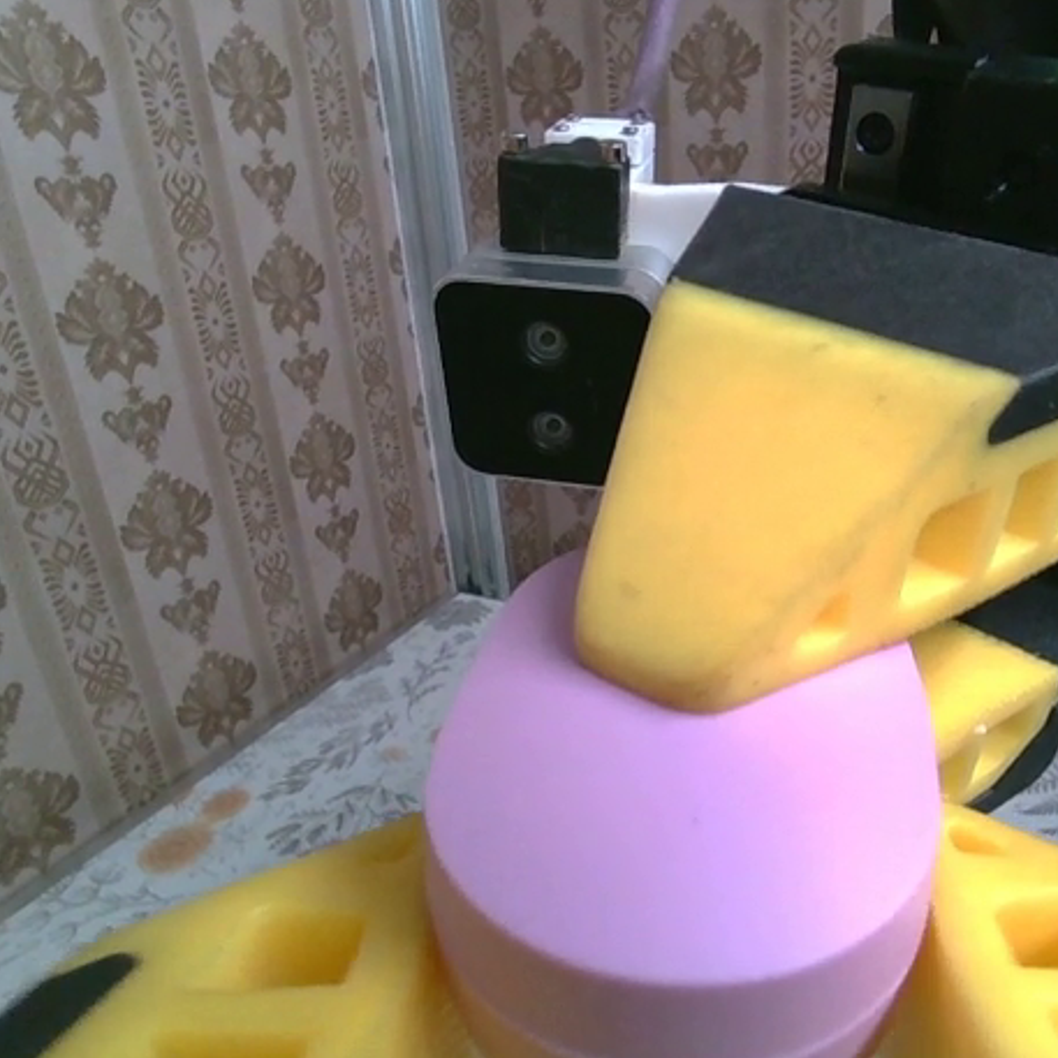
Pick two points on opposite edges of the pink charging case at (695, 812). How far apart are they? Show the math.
Actual span ≈ 3.6 cm
Endpoints: (424, 812), (938, 812)
Apparent span = 938 - 424 = 514 px
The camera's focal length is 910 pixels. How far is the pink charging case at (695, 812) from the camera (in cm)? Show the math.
Depth = focal length * actual span / apparent span = 910 * 3.6 / 514 = 6.4 cm
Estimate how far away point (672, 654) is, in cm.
7.2
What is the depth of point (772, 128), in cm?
63.4
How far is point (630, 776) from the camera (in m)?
0.065
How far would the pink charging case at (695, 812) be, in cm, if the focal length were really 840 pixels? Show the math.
Depth = focal length * actual span / apparent span = 840 * 3.6 / 514 = 5.9 cm
